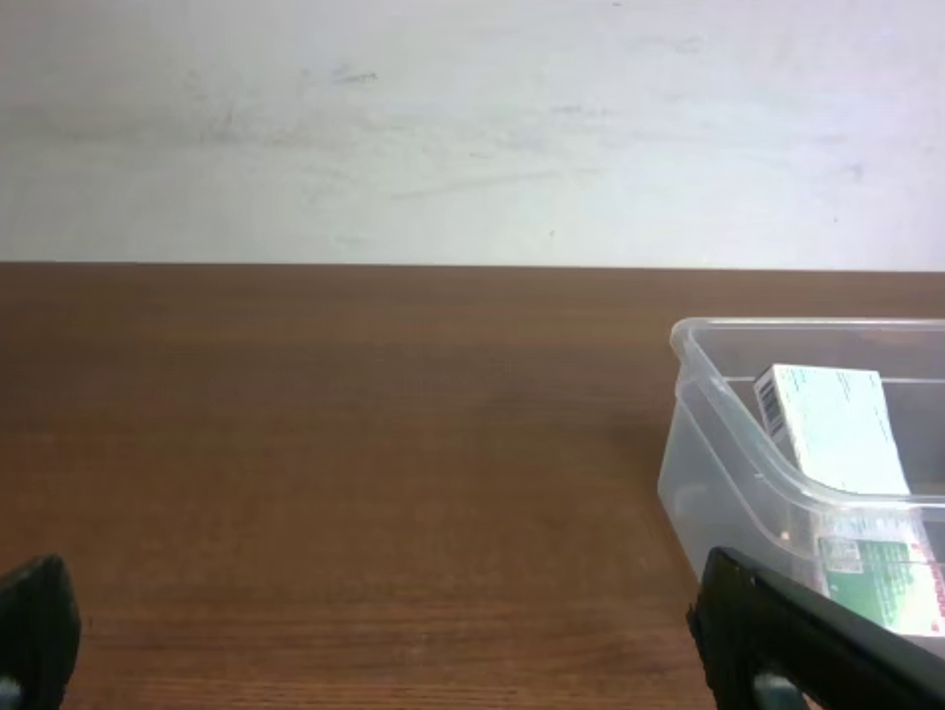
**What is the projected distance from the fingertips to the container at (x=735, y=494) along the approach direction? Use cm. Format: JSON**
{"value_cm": 13.3}

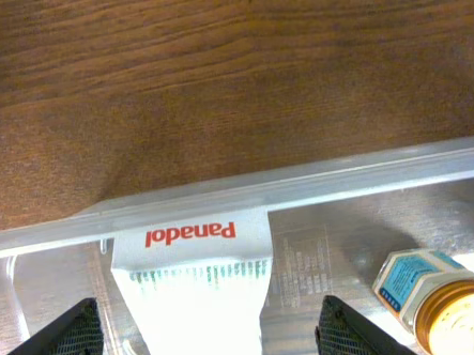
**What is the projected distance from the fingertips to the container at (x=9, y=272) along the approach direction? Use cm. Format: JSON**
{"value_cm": 8.9}

